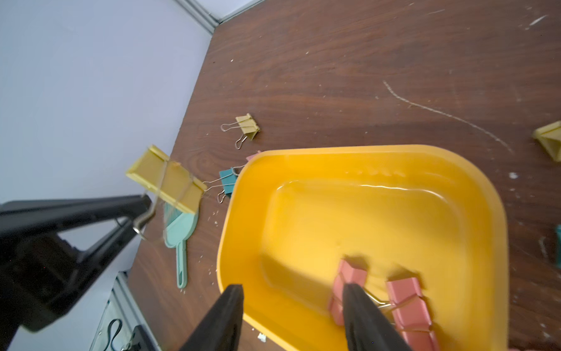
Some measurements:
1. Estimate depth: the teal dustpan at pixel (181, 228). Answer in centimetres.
44.3 cm
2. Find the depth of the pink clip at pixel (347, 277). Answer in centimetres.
20.7 cm
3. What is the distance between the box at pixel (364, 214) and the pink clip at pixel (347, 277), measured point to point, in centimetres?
6.2 cm
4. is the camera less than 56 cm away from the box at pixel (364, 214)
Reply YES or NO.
YES
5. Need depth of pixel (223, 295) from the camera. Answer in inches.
3.3 in
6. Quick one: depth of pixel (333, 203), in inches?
9.9 in
